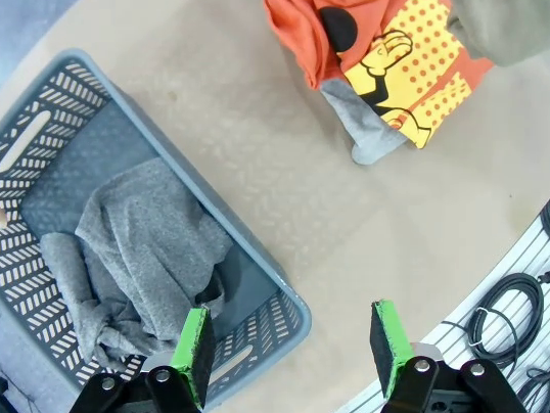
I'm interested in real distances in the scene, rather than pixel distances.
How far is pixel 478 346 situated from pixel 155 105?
2.054 feet

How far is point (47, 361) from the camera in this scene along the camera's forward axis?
0.275m

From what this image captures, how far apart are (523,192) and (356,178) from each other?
23.3cm

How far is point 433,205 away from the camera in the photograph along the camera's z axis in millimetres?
398

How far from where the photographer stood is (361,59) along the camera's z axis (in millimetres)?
324

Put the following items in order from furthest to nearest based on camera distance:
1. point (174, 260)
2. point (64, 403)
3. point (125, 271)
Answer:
point (64, 403), point (174, 260), point (125, 271)

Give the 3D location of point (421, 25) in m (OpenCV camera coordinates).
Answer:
(0.141, -0.175, 0.308)

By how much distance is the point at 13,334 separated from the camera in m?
1.300

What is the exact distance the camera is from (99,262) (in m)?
0.348

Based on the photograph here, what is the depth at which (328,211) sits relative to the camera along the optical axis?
0.394 meters

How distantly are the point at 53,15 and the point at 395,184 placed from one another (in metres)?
1.477

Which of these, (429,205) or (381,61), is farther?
(429,205)

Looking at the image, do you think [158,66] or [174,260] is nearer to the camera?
[174,260]

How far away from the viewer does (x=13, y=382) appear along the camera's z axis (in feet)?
4.348

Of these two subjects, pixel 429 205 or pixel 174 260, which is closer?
pixel 174 260

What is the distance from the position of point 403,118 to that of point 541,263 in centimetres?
46.8

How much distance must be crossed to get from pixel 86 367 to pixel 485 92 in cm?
53.9

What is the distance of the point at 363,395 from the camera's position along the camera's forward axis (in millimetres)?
562

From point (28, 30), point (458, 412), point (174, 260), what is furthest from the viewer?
point (28, 30)

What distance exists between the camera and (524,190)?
401 millimetres

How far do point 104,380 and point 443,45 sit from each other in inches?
14.50

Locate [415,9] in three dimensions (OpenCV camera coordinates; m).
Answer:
(0.135, -0.190, 0.304)

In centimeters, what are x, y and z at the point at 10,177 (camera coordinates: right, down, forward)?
(-27.8, -3.1, 31.9)
